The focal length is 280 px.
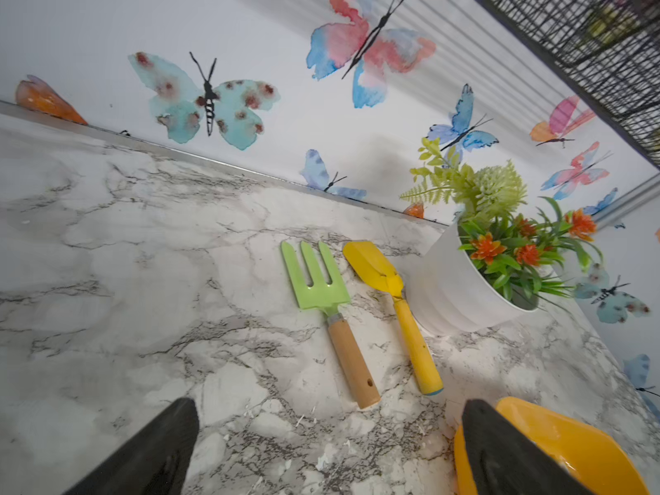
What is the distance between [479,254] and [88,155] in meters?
0.423

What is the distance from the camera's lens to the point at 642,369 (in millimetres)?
641

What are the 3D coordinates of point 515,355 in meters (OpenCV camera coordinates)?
(0.301, 0.164, 0.451)

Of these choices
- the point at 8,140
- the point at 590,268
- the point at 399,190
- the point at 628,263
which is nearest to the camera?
the point at 8,140

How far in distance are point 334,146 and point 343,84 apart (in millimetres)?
83

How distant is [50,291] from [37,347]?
40 millimetres

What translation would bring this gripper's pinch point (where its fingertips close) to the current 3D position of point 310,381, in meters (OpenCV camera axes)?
(-0.018, 0.068, 0.170)

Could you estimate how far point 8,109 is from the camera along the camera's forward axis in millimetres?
282

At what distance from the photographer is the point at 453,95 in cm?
39.8

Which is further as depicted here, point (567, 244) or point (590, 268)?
point (590, 268)

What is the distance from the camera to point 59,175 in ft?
0.852

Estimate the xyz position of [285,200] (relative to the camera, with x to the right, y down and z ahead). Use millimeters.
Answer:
(-63, -61, 389)

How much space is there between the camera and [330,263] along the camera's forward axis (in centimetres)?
35.5

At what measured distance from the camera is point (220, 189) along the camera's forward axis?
1.125 feet

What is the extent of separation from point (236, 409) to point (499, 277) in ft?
0.935

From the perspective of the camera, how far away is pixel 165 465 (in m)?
0.080

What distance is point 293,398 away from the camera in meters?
0.249

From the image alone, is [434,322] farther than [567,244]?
Yes

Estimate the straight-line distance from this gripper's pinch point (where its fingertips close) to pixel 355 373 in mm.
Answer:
186

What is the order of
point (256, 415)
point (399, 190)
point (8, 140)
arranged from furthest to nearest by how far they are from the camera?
point (399, 190), point (8, 140), point (256, 415)

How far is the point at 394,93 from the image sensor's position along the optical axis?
14.90 inches

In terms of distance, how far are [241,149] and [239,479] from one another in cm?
35.1

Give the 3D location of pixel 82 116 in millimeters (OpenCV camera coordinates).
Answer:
(-286, -141, 320)

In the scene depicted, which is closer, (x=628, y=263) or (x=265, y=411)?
(x=265, y=411)

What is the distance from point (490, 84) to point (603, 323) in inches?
27.16

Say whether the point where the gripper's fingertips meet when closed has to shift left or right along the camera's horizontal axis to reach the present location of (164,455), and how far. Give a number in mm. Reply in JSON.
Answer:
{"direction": "left", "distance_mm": 47}

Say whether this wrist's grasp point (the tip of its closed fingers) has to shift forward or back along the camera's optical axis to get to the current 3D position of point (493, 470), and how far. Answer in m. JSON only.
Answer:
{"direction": "back", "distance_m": 0.020}
